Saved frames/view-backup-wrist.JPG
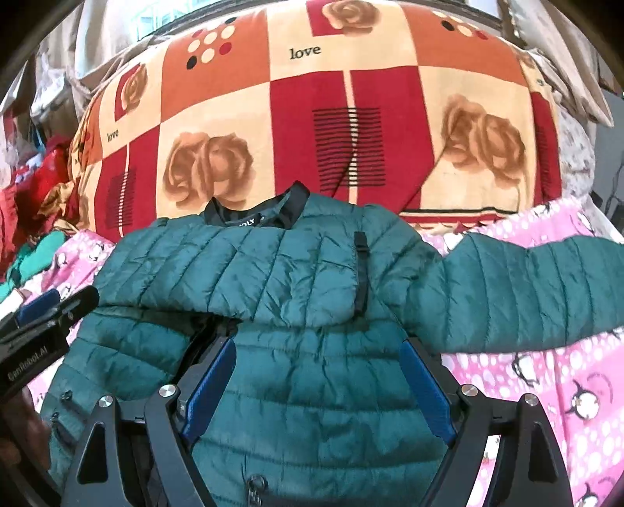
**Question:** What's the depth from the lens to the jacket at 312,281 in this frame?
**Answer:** 10.2 inches

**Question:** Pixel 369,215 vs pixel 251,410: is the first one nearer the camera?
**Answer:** No

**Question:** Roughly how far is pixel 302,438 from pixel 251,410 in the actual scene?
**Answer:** 1.8 inches

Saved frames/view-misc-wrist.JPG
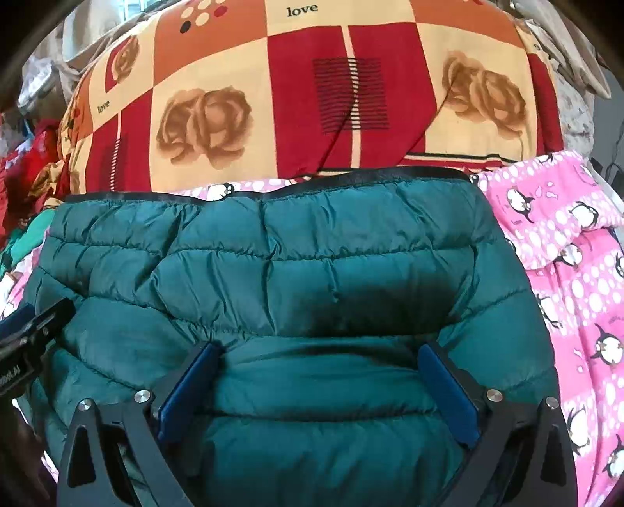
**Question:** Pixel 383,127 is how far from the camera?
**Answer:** 11.9 inches

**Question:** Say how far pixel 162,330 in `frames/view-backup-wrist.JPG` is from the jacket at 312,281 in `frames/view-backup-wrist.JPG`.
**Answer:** 6.9 inches

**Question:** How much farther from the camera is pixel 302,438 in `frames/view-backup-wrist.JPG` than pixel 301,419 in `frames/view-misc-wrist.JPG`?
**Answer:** 2.6 inches

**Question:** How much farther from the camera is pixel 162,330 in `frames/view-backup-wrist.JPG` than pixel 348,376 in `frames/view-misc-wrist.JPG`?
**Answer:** 5.0 inches

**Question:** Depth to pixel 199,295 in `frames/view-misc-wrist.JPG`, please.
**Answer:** 4.1 inches

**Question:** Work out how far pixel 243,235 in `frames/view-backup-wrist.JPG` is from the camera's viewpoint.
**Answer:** 11.8 inches

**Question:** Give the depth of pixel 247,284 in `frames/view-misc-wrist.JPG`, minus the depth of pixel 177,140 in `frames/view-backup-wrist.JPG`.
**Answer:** -10.0 inches

